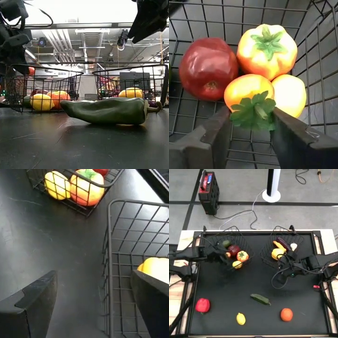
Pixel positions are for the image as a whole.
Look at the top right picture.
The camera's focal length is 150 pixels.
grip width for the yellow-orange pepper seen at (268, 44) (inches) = 2.9
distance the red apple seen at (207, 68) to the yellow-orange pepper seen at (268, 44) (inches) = 3.2
